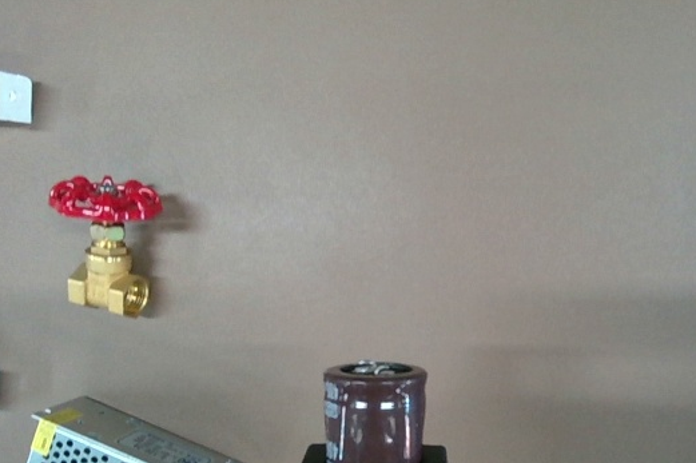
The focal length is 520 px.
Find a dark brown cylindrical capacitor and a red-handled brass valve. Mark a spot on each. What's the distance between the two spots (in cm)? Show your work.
Dark brown cylindrical capacitor: pixel (374, 399), depth ≈ 13.7 cm
Red-handled brass valve: pixel (102, 282), depth ≈ 28.1 cm
Difference in the image plane ≈ 16.2 cm
Depth difference = 28.1 − 13.7 = 14.4 cm
Straight-line distance = √(difference in the image plane² + depth difference²) = √(16.2² + 14.4²) = 21.7 cm
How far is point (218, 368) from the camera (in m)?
0.304
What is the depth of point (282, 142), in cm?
28.9
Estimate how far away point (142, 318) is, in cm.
30.6
